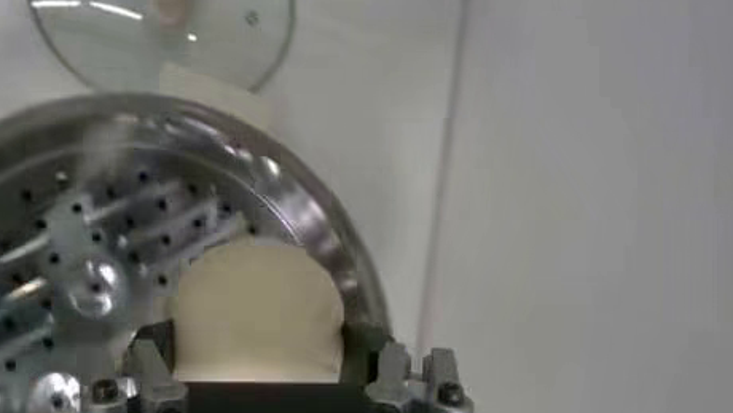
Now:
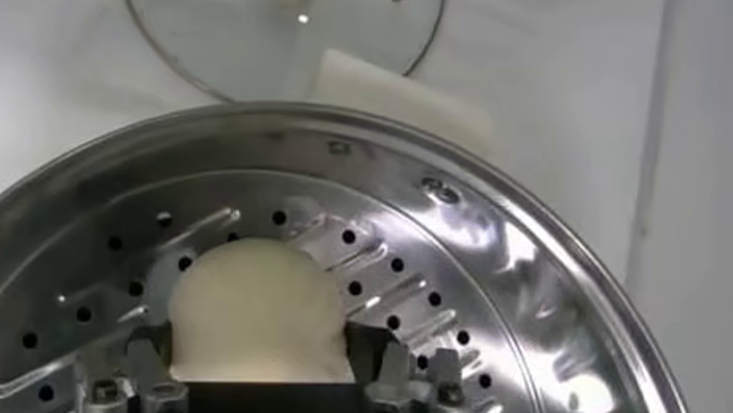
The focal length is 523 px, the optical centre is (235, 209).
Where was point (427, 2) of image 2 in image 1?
[278, 26]
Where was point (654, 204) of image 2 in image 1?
[448, 178]
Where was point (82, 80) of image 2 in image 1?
[0, 87]
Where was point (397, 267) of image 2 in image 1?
[225, 209]
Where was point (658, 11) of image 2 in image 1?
[452, 35]
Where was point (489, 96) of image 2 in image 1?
[327, 98]
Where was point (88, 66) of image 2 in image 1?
[5, 75]
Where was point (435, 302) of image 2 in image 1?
[250, 231]
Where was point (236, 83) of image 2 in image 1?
[127, 89]
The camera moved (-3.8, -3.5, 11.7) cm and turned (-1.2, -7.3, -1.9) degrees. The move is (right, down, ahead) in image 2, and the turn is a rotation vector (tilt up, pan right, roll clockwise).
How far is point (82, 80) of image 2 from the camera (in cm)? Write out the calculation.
Match in image 1: (0, 87)
Lens distortion: small
With the camera's turn undone = (0, 87) rotated by (1.2, 7.3, 1.9) degrees = (79, 75)
Shift in y = 75 − 80 = -5 px, too small to triangulate
Estimated depth ≈ 39.5 cm
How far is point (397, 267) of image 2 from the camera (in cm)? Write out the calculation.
Match in image 1: (225, 209)
Lens distortion: small
With the camera's turn undone = (225, 209) rotated by (1.2, 7.3, 1.9) degrees = (292, 199)
Shift in x = 292 − 397 = -105 px
Pixels from centre = 292 − 235 = 57 px
Depth = (focal length × move right − pixels from centre × move ahead) ÷ shift = (523 × (-3.8) − 57 × 11.7) ÷ (-105) = (-1987.4 − 666.9) ÷ (-105) = -2654.3 ÷ (-105) = 25.3 cm
